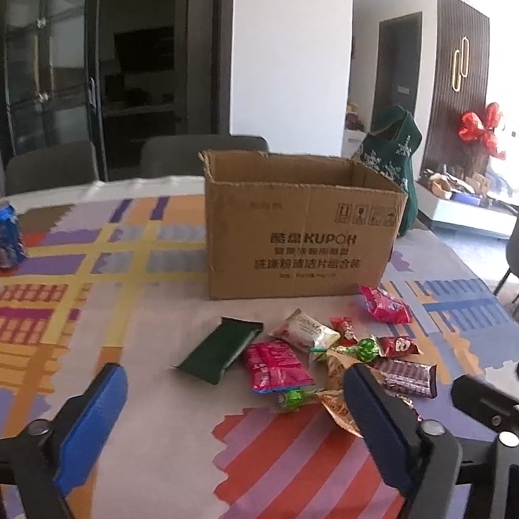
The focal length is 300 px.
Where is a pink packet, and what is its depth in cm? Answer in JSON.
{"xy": [276, 366], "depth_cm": 25.8}
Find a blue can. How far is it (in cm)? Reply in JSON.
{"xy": [5, 235], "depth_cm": 38.3}
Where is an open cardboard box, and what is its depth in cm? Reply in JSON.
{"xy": [300, 232], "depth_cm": 31.8}
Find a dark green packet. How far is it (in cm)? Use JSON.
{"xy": [220, 351], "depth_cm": 29.3}
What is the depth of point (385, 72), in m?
2.59
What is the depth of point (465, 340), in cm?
31.3
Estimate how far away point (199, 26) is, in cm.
115.7
